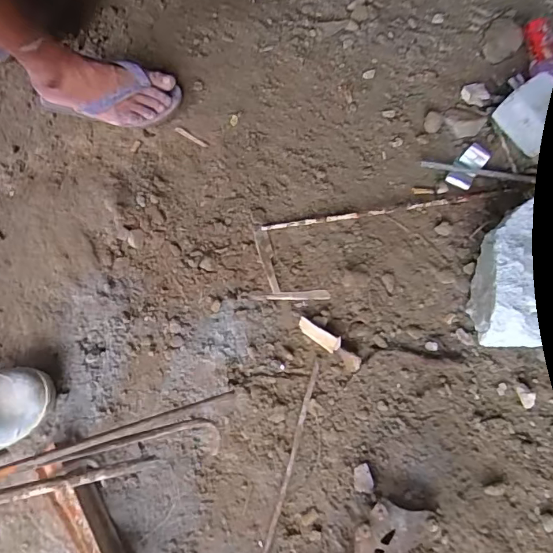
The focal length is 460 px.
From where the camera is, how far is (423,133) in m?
0.772

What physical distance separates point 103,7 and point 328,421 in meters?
0.898

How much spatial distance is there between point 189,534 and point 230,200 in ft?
1.585

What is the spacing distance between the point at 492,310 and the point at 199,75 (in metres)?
0.651

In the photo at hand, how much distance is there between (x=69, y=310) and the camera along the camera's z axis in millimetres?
672

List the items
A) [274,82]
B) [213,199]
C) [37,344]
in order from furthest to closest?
[274,82] → [213,199] → [37,344]

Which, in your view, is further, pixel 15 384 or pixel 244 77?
pixel 244 77

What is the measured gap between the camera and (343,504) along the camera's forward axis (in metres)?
0.582

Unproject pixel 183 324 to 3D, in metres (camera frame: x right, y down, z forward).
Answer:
(-0.139, 0.072, 0.679)

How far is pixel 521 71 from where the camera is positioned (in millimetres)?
816

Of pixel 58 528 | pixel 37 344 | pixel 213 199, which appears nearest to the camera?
pixel 58 528

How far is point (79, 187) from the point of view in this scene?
755 mm

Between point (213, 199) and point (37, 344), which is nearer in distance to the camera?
point (37, 344)

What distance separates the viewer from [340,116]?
2.612 ft

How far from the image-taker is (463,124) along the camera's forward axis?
2.514ft

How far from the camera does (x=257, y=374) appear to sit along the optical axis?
64.7 cm

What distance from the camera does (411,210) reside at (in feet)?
2.361

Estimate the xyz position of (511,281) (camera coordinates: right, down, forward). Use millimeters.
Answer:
(302, 6, 586)

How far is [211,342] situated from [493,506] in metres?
0.421

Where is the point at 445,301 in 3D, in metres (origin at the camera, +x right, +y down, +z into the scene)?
(0.250, 0.037, 0.673)

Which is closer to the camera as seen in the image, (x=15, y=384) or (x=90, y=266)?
(x=15, y=384)

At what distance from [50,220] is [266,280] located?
36.4 cm

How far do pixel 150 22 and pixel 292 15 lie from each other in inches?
11.22
